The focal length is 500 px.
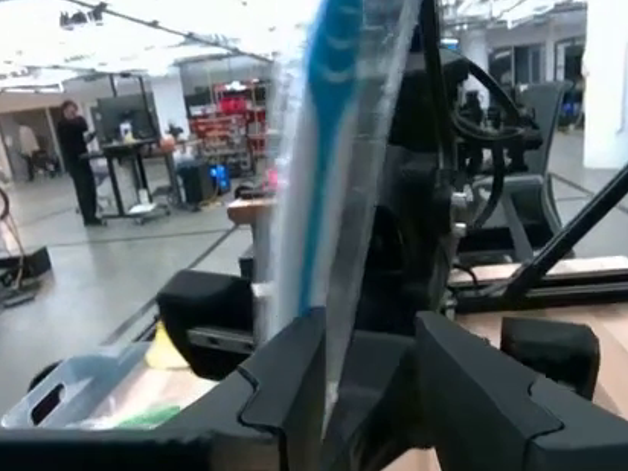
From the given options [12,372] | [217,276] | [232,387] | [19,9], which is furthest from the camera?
[19,9]

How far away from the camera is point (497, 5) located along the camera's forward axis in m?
4.853

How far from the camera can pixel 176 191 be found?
6266 millimetres

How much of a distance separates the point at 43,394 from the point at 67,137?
19.670 feet

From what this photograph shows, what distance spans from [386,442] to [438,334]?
12.1 cm

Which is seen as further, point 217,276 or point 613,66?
point 613,66

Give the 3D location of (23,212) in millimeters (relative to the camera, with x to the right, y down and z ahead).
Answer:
(-3279, -254, 5659)

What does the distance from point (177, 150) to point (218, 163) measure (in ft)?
1.732

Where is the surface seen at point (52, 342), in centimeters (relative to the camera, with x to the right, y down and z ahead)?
(-171.3, 70.2, 324.7)

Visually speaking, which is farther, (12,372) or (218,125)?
(218,125)

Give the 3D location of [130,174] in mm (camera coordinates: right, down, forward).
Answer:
(-2277, -752, 6227)

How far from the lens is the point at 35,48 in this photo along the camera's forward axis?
5613 millimetres

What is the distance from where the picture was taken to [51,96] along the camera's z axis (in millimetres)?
5746

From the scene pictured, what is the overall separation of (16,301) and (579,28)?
19.298 ft

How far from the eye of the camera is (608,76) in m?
4.910

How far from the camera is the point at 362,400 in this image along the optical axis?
184 mm

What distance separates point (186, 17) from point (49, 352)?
4197mm

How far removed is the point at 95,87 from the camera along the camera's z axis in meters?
5.878

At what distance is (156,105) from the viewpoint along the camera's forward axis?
6004 mm

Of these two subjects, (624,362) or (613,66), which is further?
(613,66)

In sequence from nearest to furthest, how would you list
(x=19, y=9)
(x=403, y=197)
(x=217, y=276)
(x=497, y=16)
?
(x=403, y=197)
(x=217, y=276)
(x=497, y=16)
(x=19, y=9)

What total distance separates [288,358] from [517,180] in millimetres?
2268

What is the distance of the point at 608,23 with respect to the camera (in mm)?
4815
